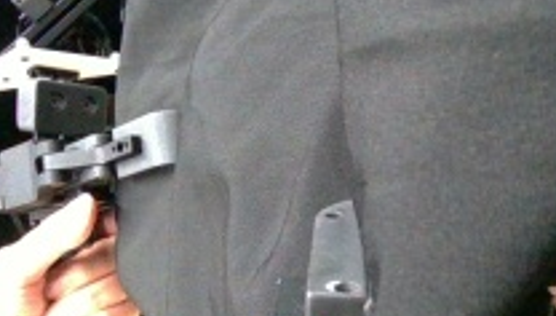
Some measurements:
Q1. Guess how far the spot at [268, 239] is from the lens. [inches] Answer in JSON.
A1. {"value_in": 7.7}

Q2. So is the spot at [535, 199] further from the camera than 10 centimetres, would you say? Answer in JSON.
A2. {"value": false}

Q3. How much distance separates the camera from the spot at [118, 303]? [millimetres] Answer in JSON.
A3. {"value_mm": 316}

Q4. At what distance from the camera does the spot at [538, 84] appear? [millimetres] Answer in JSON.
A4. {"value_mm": 59}

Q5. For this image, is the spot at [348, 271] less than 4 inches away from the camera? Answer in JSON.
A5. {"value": true}

